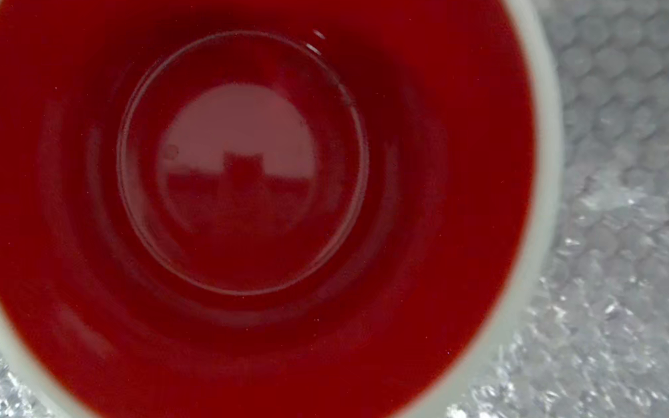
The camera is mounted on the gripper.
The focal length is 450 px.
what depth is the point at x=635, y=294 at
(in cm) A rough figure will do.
19
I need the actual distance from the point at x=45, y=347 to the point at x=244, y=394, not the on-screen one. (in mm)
33
